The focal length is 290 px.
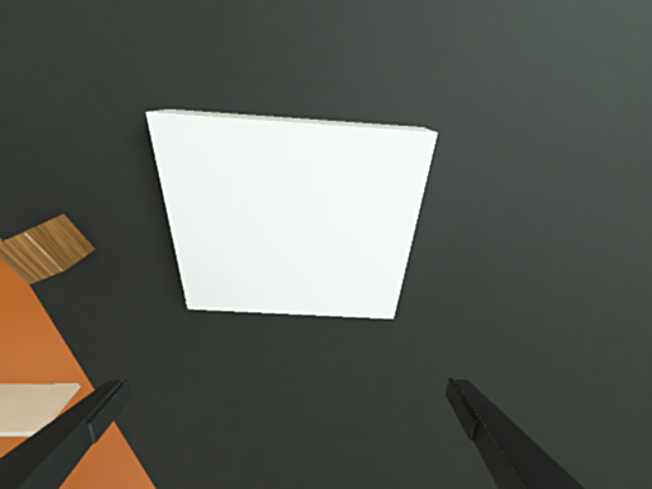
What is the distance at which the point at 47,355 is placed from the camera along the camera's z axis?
1.498m

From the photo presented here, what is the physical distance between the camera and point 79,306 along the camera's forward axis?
0.378m

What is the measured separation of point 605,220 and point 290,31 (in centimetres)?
38.7

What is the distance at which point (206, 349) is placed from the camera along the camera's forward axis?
1.372ft

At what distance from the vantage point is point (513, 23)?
23.7 centimetres

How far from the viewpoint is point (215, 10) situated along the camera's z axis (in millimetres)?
232

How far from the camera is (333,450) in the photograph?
552 millimetres

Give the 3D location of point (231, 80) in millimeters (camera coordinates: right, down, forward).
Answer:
(-85, -147, 255)

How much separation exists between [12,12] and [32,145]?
0.110 meters

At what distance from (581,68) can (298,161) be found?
263 millimetres

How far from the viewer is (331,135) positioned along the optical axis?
24.0 cm

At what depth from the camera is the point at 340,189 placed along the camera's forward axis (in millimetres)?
263

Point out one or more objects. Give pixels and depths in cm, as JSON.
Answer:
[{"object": "box", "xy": [290, 210], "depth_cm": 27.3}, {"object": "block", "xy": [45, 250], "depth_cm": 28.5}]

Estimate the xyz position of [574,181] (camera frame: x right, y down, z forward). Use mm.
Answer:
(263, -67, 301)

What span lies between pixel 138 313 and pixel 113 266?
0.076 m

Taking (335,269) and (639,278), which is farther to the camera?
(639,278)

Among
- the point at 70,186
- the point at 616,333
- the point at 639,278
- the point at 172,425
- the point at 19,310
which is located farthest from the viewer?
the point at 19,310

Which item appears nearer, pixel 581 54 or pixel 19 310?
pixel 581 54
